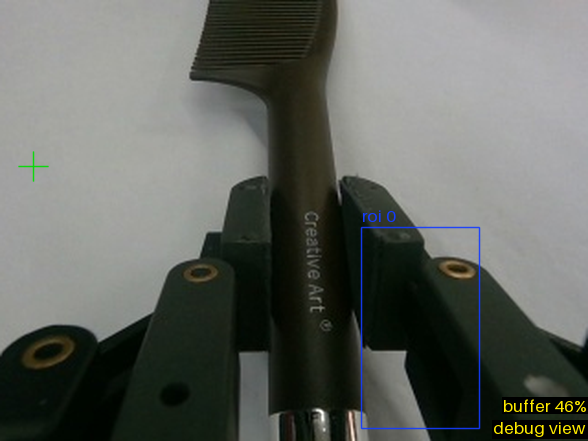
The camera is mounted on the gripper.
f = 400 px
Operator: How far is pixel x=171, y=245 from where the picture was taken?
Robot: Maybe 11.6 cm.
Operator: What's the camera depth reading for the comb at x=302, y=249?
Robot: The depth is 8.5 cm.
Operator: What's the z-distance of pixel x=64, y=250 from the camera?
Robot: Approximately 11.5 cm.
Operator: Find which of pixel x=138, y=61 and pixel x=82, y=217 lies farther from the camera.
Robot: Farther: pixel x=138, y=61
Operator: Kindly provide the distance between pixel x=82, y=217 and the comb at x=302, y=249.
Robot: About 7.7 cm apart.
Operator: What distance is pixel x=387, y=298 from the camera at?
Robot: Somewhere near 7.5 cm.
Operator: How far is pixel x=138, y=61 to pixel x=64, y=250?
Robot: It comes to 8.2 cm.
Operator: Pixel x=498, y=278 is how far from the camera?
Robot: It's about 11.0 cm away.
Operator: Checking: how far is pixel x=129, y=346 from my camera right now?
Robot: I'd say 6.6 cm.
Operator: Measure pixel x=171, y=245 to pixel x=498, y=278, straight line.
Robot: Close to 9.2 cm.
